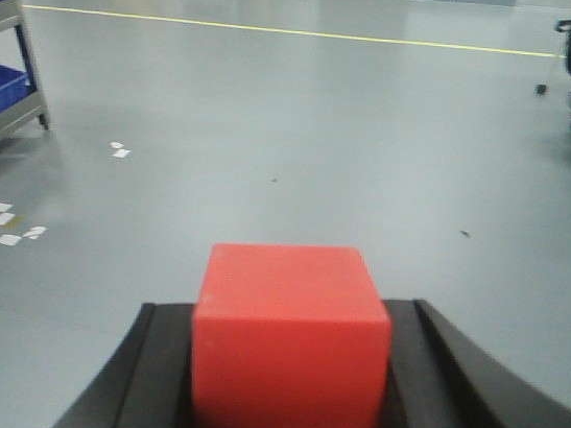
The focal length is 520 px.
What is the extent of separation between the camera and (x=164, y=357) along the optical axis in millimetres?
93

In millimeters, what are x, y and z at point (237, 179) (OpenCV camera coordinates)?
(-187, -136, 2000)

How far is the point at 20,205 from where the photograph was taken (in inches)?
72.65

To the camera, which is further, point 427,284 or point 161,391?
point 427,284

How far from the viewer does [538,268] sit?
5.217ft

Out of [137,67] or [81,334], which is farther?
[137,67]

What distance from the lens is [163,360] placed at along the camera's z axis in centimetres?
9.2

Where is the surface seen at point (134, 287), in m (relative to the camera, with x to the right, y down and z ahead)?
(-0.432, 0.210, 1.484)

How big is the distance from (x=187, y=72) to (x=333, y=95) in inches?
33.14

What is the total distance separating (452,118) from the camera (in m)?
2.424

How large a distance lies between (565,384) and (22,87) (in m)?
2.225

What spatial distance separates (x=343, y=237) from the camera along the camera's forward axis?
172.0 cm

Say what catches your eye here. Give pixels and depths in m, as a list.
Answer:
- red block (289, 351): 0.083 m

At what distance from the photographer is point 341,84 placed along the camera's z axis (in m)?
2.858

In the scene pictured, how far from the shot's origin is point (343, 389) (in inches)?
3.32

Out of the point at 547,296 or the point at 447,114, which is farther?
the point at 447,114

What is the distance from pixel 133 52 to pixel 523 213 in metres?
2.410

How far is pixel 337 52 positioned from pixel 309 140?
1.180m
